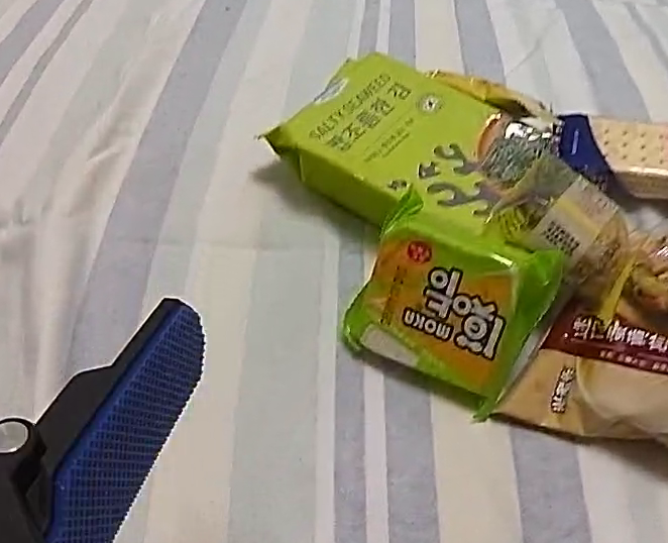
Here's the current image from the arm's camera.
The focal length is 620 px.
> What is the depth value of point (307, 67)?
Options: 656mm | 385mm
385mm
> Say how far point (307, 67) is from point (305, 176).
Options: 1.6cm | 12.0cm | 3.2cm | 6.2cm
12.0cm
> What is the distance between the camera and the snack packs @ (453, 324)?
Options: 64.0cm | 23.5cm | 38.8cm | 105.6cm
23.5cm
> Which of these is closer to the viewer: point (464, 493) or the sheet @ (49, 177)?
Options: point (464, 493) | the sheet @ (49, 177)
point (464, 493)
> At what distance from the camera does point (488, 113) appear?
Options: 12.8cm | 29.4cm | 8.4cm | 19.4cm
29.4cm
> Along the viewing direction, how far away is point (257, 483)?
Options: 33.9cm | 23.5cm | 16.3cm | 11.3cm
23.5cm
